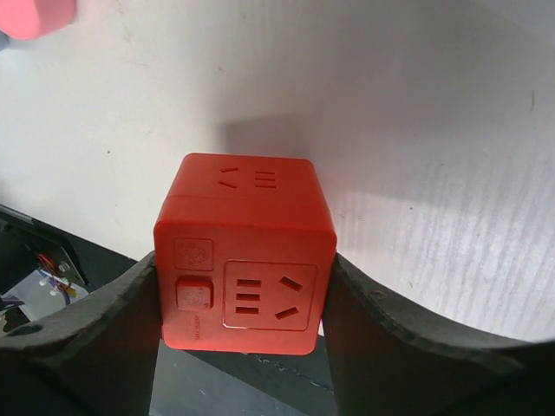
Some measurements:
Q1. Suppose the pink plug is pushed on its left side, camera view. Does it slide toward the red cube adapter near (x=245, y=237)?
A1. yes

Q2. Suppose the pink plug were placed in the red cube adapter's spot. Would it appear larger in the camera image than it does now?
A2. yes

Q3. When painting this scene from back to front, would the pink plug be painted before the red cube adapter?
A3. yes

Q4. Explaining to a person looking back at the camera: is the red cube adapter on their left or right relative to the pink plug?
A4. left

